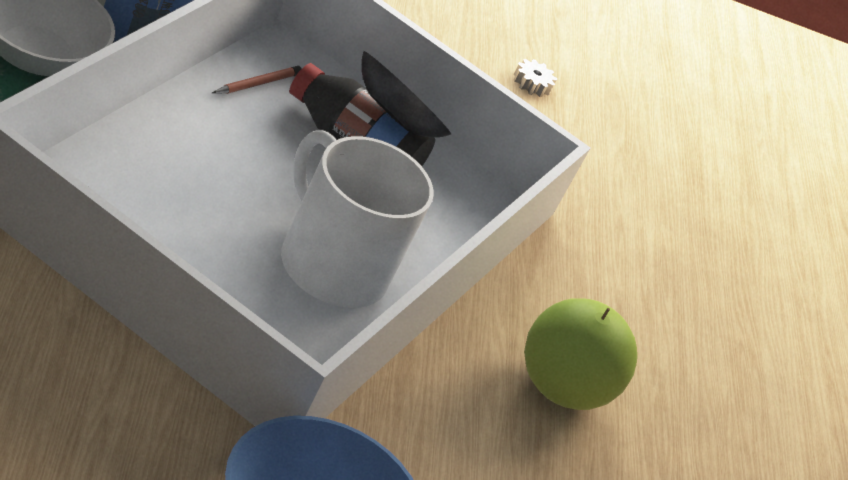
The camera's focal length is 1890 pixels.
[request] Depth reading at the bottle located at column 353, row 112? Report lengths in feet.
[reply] 4.9 ft
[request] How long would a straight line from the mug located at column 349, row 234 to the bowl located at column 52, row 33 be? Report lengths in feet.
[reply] 1.1 ft
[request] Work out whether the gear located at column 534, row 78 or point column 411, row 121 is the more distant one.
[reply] the gear located at column 534, row 78
